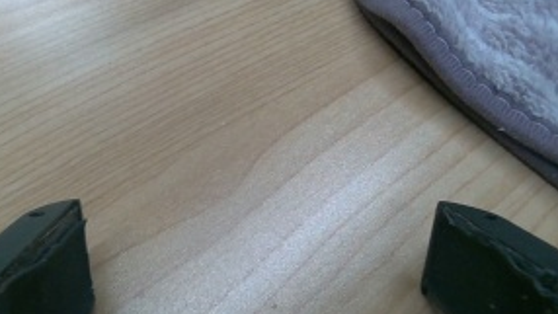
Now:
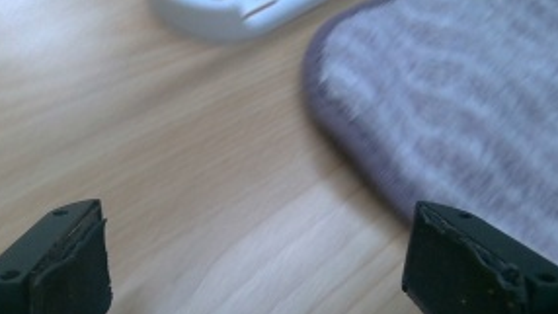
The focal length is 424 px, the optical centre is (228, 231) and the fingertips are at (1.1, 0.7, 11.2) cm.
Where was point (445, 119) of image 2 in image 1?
[515, 4]
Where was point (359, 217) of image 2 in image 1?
[417, 113]
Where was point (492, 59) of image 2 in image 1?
out of view
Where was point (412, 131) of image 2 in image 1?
[477, 17]
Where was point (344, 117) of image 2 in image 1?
[401, 2]
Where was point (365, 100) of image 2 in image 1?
out of view
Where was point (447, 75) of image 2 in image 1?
out of view
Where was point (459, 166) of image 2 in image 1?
[533, 49]
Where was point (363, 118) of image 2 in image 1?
[421, 1]
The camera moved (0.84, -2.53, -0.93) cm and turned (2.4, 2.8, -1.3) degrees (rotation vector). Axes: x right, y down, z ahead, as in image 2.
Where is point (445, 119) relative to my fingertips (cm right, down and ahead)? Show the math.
In image 1: (515, 4)
Lens distortion: small
With the camera's turn undone = (515, 4) rotated by (-2.4, -2.8, 1.3) degrees = (485, 39)
Parallax in y = 39 - 119 = -80 px
Pixels from centre = 39 - 231 = -192 px
Depth = (focal length × move down - pixels from centre × move ahead) / parallax = (424 × (-2.53) - (-192) × (-0.93)) / (-80) = (-1072.72 - 178.56) / (-80) = -1251.28 / (-80) = 15.6 cm
Right of the camera = (x - centre x) × depth / focal length = (445 - 228) × 15.6 / 424 = 8.0 cm
Down from the camera = (y - centre y) × depth / focal length = (119 - 231) × 15.6 / 424 = -4.1 cm
From the fingertips = (right, down, depth) - fingertips = (8.0, -4.1, 15.6) - (1.1, 0.7, 11.2) = (6.9, -4.8, 4.4) cm
Between the fingers? no
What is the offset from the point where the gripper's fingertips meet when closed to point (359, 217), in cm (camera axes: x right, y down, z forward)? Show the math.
In image 1: (417, 113)
Lens distortion: small
With the camera's turn undone = (417, 113) rotated by (-2.4, -2.8, 1.3) degrees = (393, 138)
Parallax in y = 138 - 217 = -79 px
Pixels from centre = 138 - 231 = -93 px
Depth = (focal length × move down - pixels from centre × move ahead) / parallax = (424 × (-2.53) - (-93) × (-0.93)) / (-79) = (-1072.72 - 86.49) / (-79) = -1159.21 / (-79) = 14.7 cm
Right of the camera = (x - centre x) × depth / focal length = (359 - 228) × 14.7 / 424 = 4.5 cm
Down from the camera = (y - centre y) × depth / focal length = (217 - 231) × 14.7 / 424 = -0.5 cm
From the fingertips = (right, down, depth) - fingertips = (4.5, -0.5, 14.7) - (1.1, 0.7, 11.2) = (3.4, -1.2, 3.5) cm
Between the fingers? no
